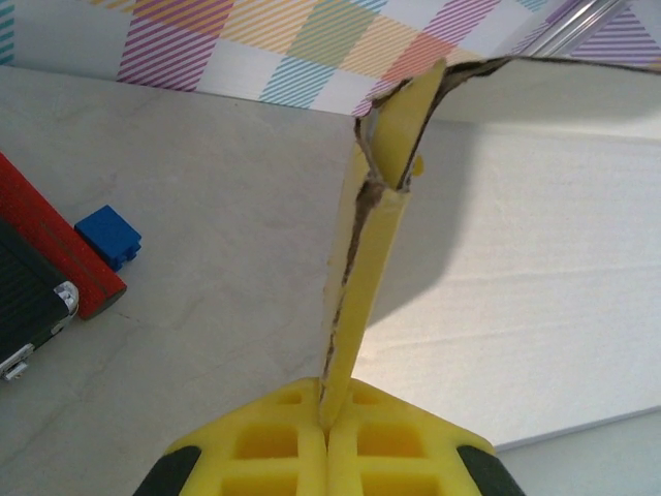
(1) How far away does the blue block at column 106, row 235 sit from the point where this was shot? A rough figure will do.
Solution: Looks like 32 cm.
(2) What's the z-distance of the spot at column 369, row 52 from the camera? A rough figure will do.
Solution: About 54 cm.
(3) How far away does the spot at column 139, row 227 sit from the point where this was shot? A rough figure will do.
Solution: Close to 37 cm.
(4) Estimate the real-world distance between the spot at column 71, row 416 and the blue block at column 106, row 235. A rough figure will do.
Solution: Roughly 13 cm.
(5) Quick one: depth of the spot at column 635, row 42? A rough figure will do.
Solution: 59 cm.
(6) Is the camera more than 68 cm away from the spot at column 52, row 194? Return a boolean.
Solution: false
